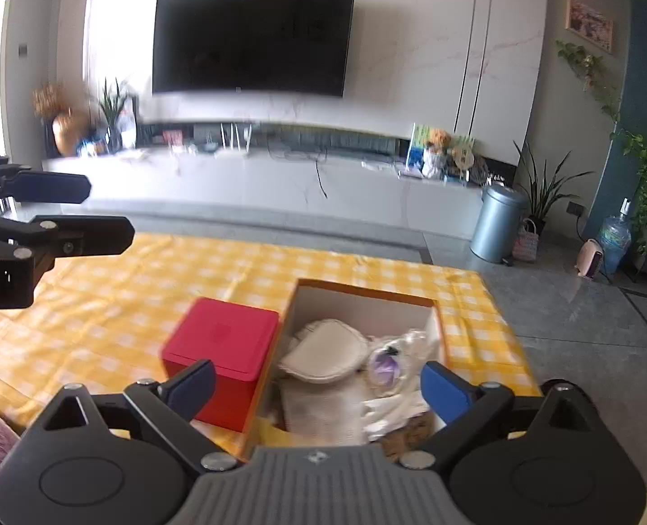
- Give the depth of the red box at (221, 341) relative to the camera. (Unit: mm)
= 366
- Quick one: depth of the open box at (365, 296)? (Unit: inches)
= 19.3
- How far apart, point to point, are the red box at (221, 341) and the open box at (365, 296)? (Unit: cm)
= 22.1
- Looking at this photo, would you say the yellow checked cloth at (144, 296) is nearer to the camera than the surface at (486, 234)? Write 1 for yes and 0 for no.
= 1
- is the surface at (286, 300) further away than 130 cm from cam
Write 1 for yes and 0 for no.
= 0
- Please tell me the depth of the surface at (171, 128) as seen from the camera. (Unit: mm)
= 1975
